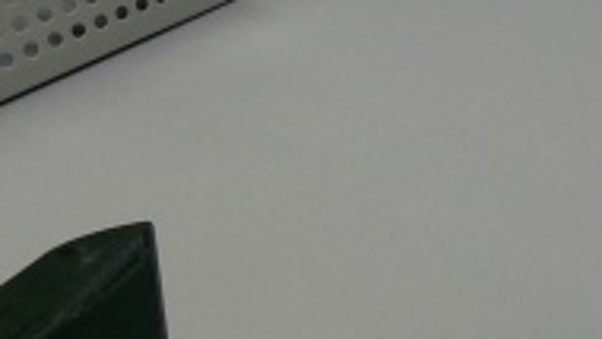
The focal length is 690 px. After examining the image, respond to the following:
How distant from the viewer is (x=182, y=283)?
0.271m

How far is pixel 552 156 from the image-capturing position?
0.957ft

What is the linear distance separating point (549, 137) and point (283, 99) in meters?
0.146

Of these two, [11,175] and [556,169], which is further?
[11,175]

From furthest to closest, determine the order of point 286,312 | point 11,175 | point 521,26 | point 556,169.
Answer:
point 521,26
point 11,175
point 556,169
point 286,312

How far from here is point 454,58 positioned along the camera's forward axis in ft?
1.276

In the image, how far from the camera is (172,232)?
0.984 ft

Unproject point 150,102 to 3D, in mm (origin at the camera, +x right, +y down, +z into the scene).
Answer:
(-80, -36, 406)

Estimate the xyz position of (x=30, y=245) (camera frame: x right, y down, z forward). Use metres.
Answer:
(-0.110, 0.032, 0.311)

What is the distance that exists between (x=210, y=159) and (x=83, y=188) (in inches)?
2.28

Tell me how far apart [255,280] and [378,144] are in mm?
98

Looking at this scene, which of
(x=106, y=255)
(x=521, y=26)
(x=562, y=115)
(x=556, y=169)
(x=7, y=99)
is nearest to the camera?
(x=106, y=255)

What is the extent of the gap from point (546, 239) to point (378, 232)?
6.6 cm

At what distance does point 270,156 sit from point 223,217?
1.82 inches

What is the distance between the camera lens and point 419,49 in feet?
1.335

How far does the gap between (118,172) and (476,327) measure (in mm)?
198

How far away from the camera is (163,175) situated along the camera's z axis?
33.8 centimetres

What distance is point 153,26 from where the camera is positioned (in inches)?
18.92

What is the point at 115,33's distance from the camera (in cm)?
46.4

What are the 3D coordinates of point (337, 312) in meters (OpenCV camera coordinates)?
(0.013, 0.050, 0.241)

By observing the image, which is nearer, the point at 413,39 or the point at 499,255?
the point at 499,255

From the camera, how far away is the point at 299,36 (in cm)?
45.1
